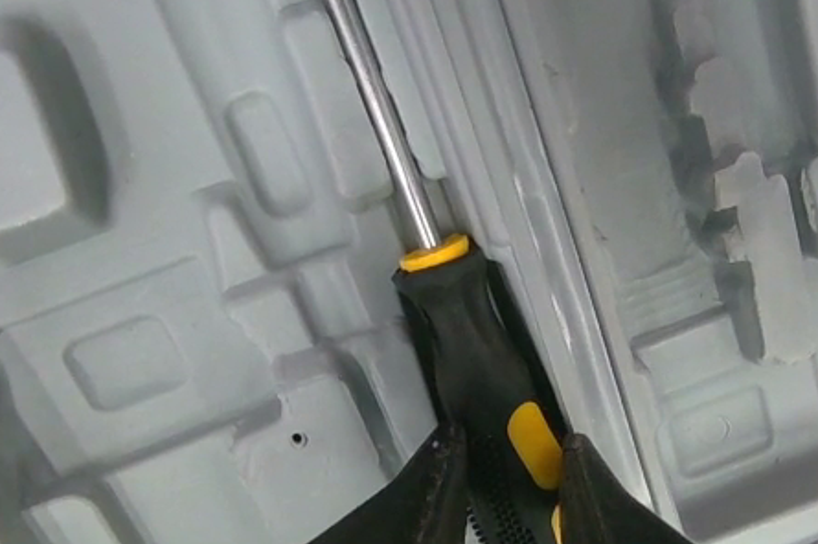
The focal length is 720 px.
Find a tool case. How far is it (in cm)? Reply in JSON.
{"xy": [767, 162], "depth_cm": 15.0}
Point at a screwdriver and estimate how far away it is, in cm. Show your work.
Position in the image: (473, 342)
Edge pixels: (398, 293), (491, 263)
Size in pixels = √((491 − 398)² + (293 − 263)²) = 98 px
Physical size ≈ 1.8 cm
Distance = focal length × physical size / size in pixels = 720 × 1.8 / 98 = 13.2 cm
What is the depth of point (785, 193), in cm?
14.8
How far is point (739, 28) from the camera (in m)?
0.140
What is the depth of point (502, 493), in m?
0.141
